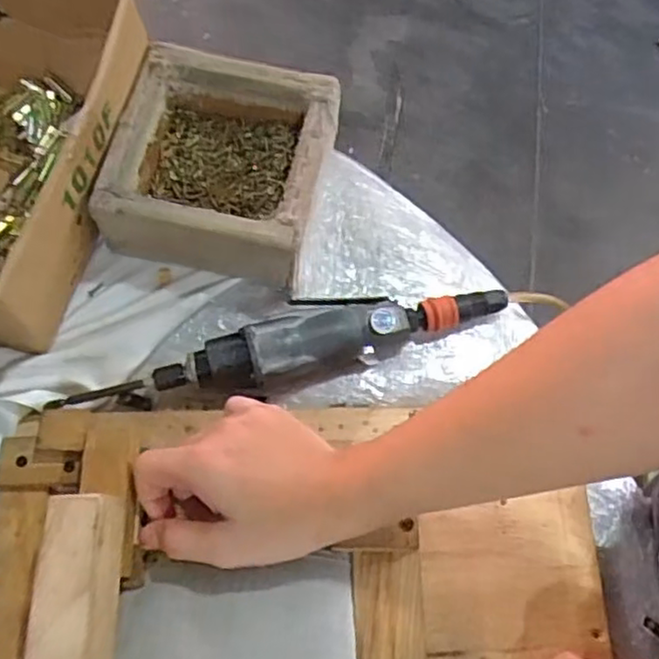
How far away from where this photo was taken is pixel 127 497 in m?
0.45

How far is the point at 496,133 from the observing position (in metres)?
1.61

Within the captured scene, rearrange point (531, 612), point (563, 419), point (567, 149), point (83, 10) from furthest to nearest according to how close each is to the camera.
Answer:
point (567, 149) > point (83, 10) > point (531, 612) > point (563, 419)

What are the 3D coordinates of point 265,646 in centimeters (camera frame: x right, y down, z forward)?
(-4.0, 19.8, 43.6)

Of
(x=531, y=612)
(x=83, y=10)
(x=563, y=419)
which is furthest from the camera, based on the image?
(x=83, y=10)

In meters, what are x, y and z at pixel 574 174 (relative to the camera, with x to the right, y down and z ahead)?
(0.566, -0.359, 1.581)

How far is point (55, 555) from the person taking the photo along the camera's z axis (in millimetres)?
393

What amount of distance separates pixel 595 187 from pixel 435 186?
0.37 meters

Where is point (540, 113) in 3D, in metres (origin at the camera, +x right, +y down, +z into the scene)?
(0.503, -0.516, 1.632)

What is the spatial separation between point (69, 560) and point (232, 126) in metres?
0.40

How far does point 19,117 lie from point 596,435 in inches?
22.58

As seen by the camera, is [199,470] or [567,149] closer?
[199,470]

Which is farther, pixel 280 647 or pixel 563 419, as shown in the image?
pixel 280 647

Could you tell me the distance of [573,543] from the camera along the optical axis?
0.51 m

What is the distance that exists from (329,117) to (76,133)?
20.0cm

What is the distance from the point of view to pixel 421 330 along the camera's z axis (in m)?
0.57

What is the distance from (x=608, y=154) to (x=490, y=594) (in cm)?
136.9

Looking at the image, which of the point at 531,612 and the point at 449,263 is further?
the point at 449,263

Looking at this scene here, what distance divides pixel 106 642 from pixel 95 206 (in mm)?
311

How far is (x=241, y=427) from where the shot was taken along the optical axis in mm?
438

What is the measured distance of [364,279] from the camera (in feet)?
1.97

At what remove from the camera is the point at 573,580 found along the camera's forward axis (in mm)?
500

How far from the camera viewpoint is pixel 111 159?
55.2cm
